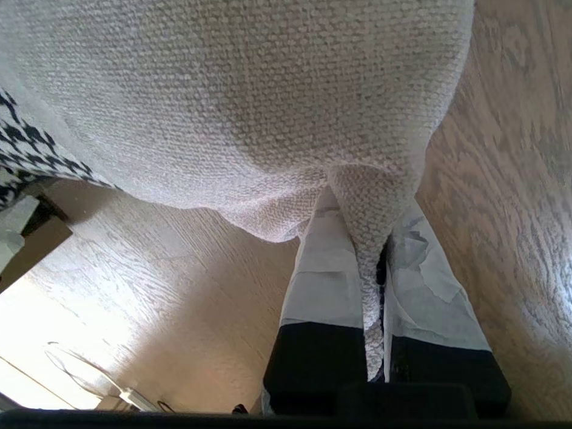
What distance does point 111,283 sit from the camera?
33.77 inches

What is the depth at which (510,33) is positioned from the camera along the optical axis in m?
0.240

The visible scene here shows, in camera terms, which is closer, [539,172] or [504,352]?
[539,172]

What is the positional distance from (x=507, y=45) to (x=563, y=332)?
324mm

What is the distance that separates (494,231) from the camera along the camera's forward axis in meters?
0.349

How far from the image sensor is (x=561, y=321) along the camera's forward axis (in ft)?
1.273

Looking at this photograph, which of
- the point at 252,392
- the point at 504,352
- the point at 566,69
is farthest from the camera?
the point at 252,392

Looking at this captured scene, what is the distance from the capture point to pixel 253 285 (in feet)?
1.999

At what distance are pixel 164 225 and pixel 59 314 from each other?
815 millimetres

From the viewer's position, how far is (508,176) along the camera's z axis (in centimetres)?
30.7

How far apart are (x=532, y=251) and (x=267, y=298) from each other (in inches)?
15.34

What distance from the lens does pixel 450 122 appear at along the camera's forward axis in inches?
11.80

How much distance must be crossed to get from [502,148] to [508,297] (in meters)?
0.186

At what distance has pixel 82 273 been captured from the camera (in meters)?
0.892

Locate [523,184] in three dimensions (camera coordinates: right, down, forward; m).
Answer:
(0.195, -0.025, 0.306)

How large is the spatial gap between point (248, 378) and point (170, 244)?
432 millimetres

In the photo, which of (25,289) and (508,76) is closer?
(508,76)

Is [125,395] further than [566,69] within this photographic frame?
Yes

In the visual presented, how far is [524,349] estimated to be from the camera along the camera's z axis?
442 millimetres

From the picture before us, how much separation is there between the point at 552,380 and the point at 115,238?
688 millimetres

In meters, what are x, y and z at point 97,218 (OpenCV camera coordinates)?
(-0.307, 0.006, 0.676)

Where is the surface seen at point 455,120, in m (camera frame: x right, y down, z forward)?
(0.133, -0.074, 0.297)

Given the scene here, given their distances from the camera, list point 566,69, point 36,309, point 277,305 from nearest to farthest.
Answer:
1. point 566,69
2. point 277,305
3. point 36,309
